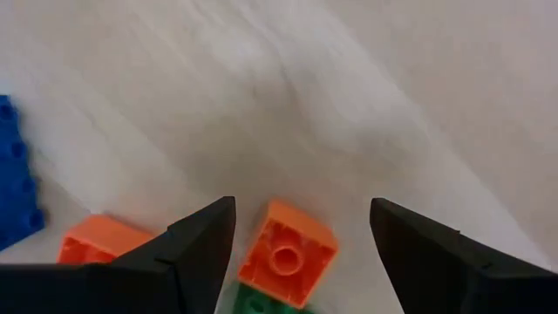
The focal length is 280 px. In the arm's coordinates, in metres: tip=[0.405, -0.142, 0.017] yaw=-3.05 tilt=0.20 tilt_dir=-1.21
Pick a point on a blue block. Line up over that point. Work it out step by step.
Blue block: at (16, 184)
Going straight down, the gripper lands at: (306, 191)
Offset right in the picture ≈ -0.126 m
Offset up in the picture ≈ 0.006 m
Picture right, in the arm's axes = (cos(yaw), sin(yaw)) = (cos(-3.05), sin(-3.05)) = (-0.996, -0.091)
Picture up, in the arm's axes = (-sin(yaw), cos(yaw)) = (0.091, -0.996)
Move = offset right × picture right + offset up × picture up = -0.126 × (-0.996, -0.091) + 0.006 × (0.091, -0.996) = (0.126, 0.005) m
Goal = tip + move = (0.405, -0.142) + (0.126, 0.005) = (0.531, -0.137) m
Length of the move = √(0.126² + 0.005²) = 0.126 m
Already lined up (within 0.02 m)? 0.126 ≥ 0.02, so no
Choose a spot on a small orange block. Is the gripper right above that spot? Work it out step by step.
Small orange block: at (287, 254)
Going straight down, the gripper lands at: (306, 191)
Offset right in the picture ≈ -0.009 m
Offset up in the picture ≈ -0.025 m
Picture right, in the arm's axes = (cos(yaw), sin(yaw)) = (cos(-3.05), sin(-3.05)) = (-0.996, -0.091)
Picture up, in the arm's axes = (-sin(yaw), cos(yaw)) = (0.091, -0.996)
Move = offset right × picture right + offset up × picture up = -0.009 × (-0.996, -0.091) + (-0.025) × (0.091, -0.996) = (0.007, 0.026) m
Goal = tip + move = (0.405, -0.142) + (0.007, 0.026) = (0.412, -0.116) m
Length of the move = √(0.007² + 0.026²) = 0.027 m
Lined up (within 0.02 m)? 0.027 ≥ 0.02, so no
